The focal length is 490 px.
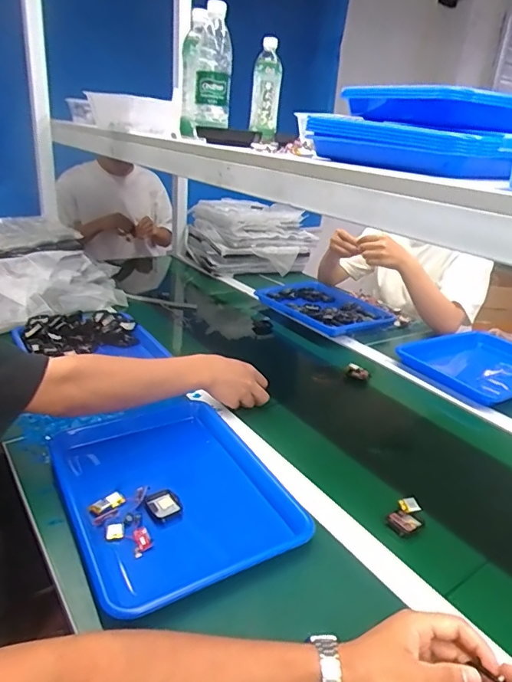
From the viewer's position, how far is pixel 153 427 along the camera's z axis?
75.2cm

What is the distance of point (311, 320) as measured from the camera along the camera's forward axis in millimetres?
1174

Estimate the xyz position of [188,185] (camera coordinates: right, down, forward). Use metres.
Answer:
(-0.216, -0.498, 1.552)

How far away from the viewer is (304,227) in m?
1.543

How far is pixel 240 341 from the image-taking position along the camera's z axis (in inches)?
61.39

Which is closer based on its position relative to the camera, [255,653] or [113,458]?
[255,653]

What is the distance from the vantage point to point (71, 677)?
1.181 ft

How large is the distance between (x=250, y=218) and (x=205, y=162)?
2.501ft

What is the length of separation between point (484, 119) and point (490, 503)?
674 mm

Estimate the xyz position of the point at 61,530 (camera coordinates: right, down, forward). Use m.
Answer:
(-0.229, 0.224, 0.574)

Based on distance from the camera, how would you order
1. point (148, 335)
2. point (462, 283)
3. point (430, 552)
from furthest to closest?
1. point (462, 283)
2. point (148, 335)
3. point (430, 552)

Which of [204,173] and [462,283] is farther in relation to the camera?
[462,283]

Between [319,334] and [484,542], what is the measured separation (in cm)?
53.6

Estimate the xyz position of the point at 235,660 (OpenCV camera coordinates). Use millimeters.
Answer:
(-16, 259, 394)

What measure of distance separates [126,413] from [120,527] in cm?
21.4

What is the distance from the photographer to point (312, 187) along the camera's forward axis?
565mm

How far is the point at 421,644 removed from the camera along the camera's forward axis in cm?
40.8

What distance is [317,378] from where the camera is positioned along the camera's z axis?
4.183 ft

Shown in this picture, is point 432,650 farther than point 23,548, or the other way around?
point 23,548

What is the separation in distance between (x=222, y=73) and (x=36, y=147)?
37.20 inches

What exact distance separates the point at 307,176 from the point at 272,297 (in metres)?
0.748

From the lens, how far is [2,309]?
3.242 feet

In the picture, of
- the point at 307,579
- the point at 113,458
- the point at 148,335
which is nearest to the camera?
the point at 307,579
